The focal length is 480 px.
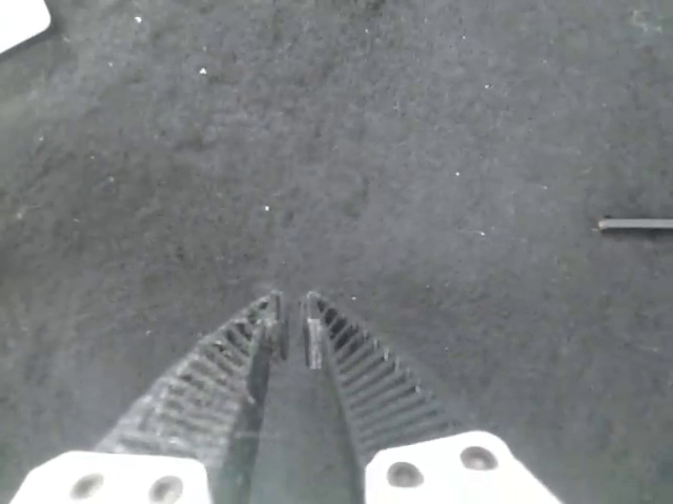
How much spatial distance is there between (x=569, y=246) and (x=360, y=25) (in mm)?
91

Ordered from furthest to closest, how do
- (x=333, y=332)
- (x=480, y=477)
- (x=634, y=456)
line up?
(x=634, y=456)
(x=333, y=332)
(x=480, y=477)

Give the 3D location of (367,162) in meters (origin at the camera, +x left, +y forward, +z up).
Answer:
(-0.011, 0.145, 0.025)

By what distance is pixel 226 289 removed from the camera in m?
0.147

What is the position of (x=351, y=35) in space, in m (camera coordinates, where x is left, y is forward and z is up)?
(-0.006, 0.145, 0.064)

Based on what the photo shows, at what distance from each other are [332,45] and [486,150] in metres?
0.056

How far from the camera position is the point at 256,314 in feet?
0.383

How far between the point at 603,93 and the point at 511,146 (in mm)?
30

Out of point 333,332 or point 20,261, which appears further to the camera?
point 20,261

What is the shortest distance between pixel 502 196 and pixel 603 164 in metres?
0.030

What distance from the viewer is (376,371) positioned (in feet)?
0.327

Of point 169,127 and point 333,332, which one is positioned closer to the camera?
point 333,332

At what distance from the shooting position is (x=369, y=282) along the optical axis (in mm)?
144

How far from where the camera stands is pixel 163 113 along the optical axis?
147 millimetres

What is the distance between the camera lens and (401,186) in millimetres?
144

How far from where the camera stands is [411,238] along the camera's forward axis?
0.144 meters

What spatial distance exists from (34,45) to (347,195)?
0.109 metres

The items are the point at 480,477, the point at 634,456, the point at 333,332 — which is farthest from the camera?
the point at 634,456

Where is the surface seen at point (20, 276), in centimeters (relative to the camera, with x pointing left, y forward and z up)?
(9.7, 15.0, -1.0)

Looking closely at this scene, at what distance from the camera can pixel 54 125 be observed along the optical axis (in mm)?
149

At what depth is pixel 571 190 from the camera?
0.141 m

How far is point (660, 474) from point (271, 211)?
0.453 feet
